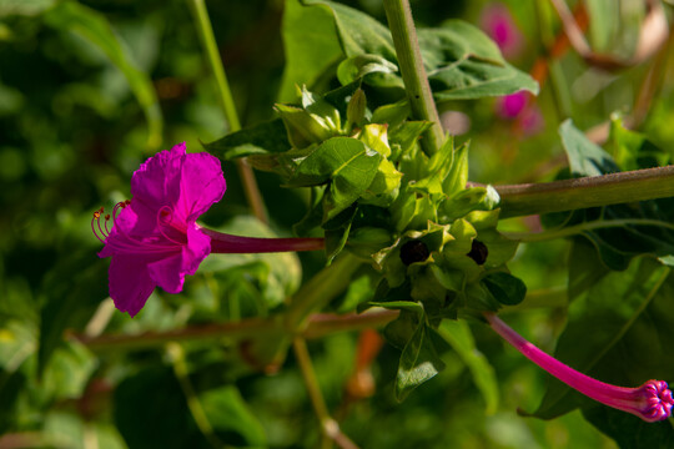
1. What is the depth value of the flower petal near (200,185)? Use a full sentence.
The distance between the lens and the flower petal near (200,185) is 22.2 centimetres.
2. What's the camera-distance offset of the plant stem near (239,332) beyond the pink flower tube near (171,228)? Use a full sentence.
The extra depth of the plant stem near (239,332) over the pink flower tube near (171,228) is 7.1 centimetres.
3. From where this photo was taken, how far away is the broad green leaf near (617,333)? Use a full sentence.
The distance from the camera to the broad green leaf near (617,333) is 26.0 centimetres.
4. What depth would a depth sensor at the camera report for the spot at pixel (655,311)? Use a full sentence.
Along the camera's viewing axis, the spot at pixel (655,311) is 26.0 centimetres out.
5. Kindly provide the distance between the spot at pixel (662,273) and the pink flower tube near (171,228). Use a full sentence.
The distance of the spot at pixel (662,273) from the pink flower tube near (171,228) is about 11.4 centimetres.
